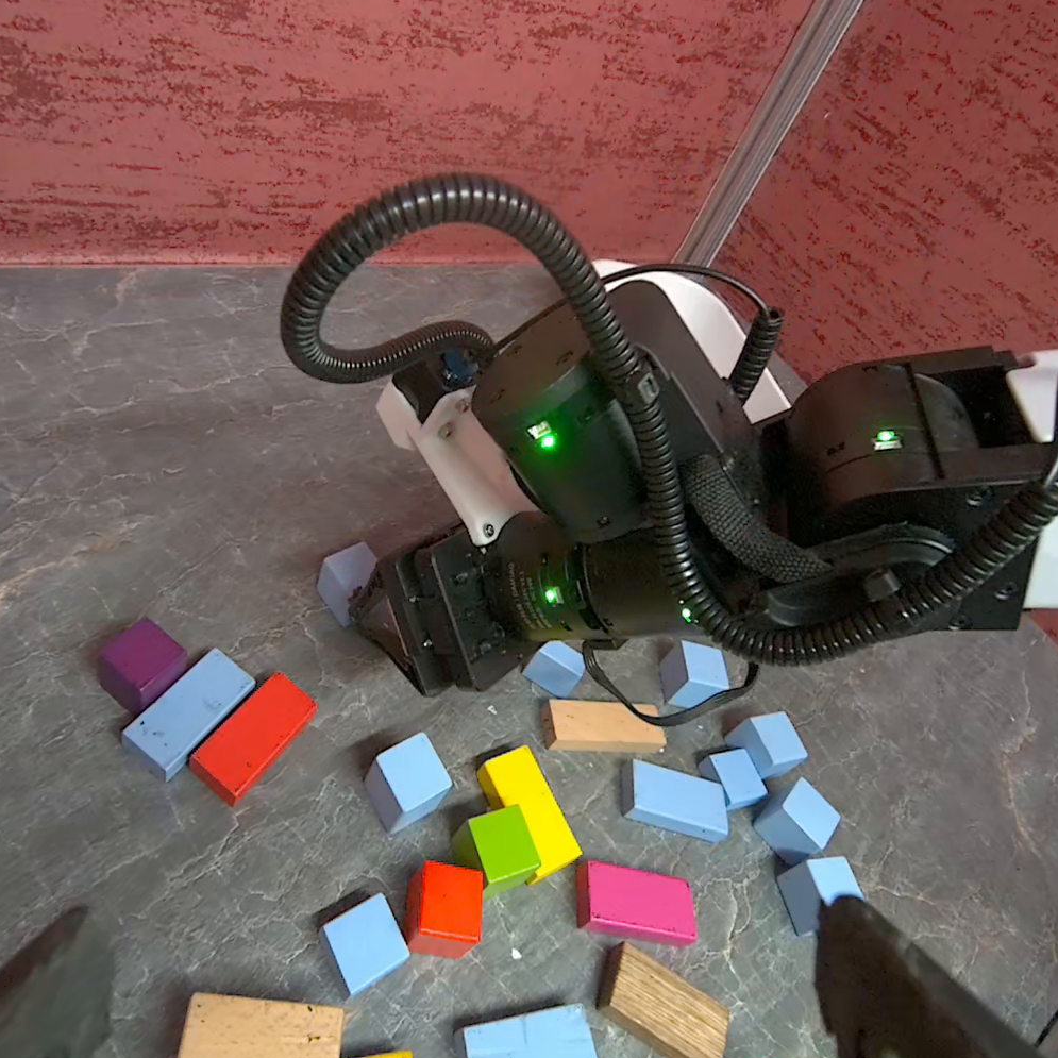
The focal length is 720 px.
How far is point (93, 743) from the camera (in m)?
0.346
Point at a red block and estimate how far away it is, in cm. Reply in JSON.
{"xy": [276, 710], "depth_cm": 37.0}
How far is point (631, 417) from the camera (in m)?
0.209
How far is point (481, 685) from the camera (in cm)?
32.6
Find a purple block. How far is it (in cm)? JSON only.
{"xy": [143, 657], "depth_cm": 35.0}
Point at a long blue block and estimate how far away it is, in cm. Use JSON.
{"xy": [667, 799], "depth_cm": 41.3}
